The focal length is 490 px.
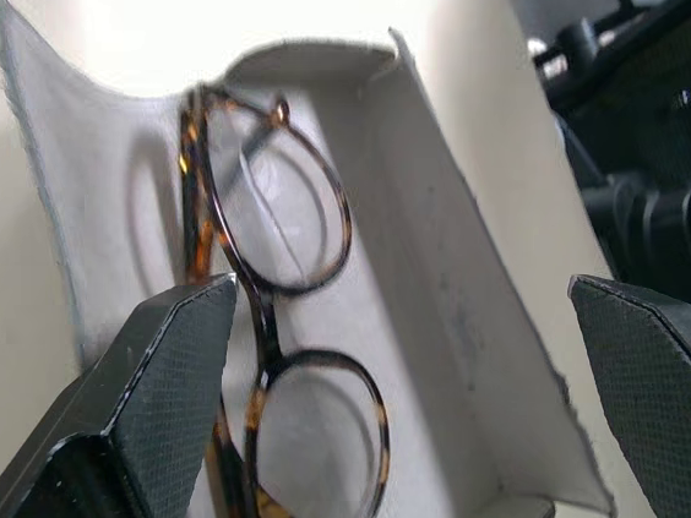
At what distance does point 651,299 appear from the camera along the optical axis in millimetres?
78

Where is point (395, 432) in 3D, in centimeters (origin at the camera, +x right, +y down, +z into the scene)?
(1.5, 5.3, 14.8)

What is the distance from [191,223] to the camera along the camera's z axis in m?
0.13

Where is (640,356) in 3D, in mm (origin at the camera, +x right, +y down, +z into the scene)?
(47, 16, 76)

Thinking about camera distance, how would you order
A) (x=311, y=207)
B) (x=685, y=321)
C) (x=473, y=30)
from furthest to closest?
(x=473, y=30) → (x=311, y=207) → (x=685, y=321)

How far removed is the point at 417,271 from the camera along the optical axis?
6.49 inches

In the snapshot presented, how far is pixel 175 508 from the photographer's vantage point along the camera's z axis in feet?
0.23

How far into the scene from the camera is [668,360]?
6.9 centimetres

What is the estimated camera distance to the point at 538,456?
0.557ft

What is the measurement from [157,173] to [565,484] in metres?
0.17

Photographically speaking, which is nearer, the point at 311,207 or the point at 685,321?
the point at 685,321

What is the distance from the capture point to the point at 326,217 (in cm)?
15.3

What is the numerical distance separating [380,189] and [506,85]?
9.1 centimetres

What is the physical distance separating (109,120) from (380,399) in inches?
4.26

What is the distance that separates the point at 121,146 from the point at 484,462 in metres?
0.15

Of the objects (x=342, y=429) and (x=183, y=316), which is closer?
(x=183, y=316)

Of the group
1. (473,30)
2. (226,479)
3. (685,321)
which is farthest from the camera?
(473,30)

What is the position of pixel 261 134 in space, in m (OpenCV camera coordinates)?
(-0.026, -0.039, 0.148)

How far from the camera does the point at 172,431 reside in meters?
0.07

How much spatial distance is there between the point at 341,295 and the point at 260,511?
6.2 centimetres

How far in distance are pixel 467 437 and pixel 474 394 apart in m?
0.01

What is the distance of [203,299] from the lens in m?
0.09

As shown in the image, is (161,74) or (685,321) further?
(161,74)
